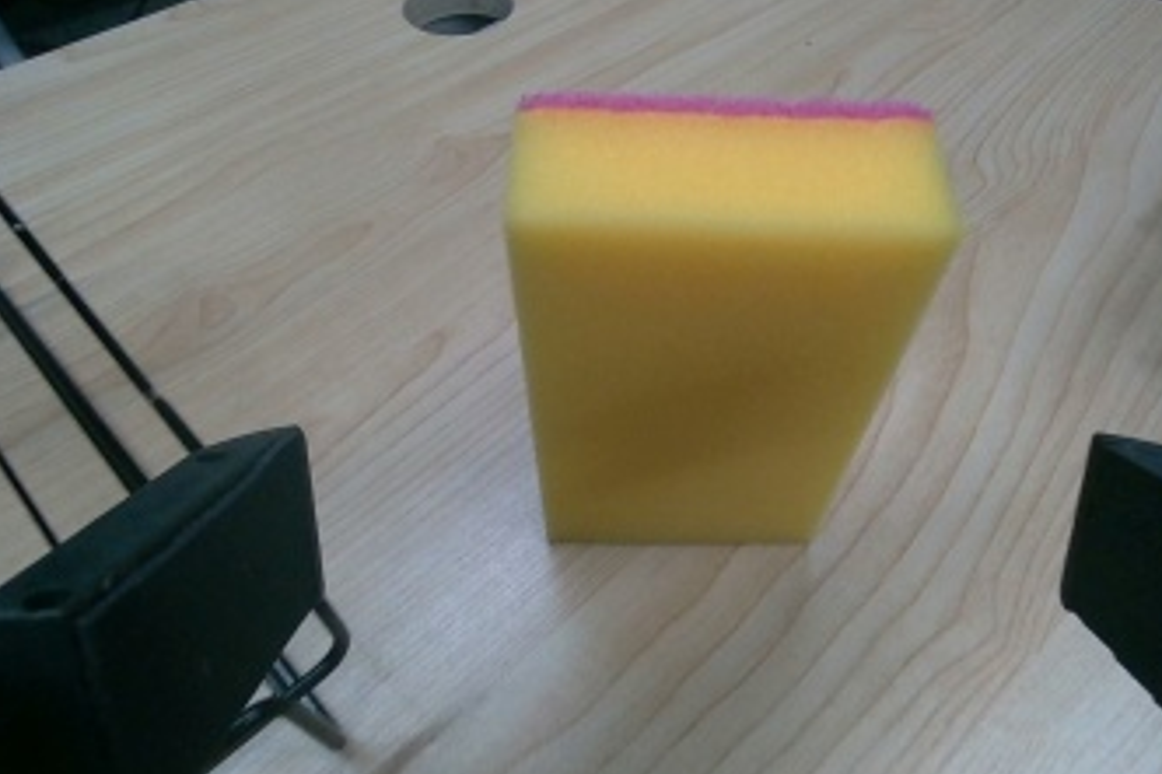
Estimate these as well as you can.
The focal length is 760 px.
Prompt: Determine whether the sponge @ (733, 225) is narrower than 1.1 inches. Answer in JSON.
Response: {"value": false}

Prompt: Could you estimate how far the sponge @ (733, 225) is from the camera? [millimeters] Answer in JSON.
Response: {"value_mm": 112}

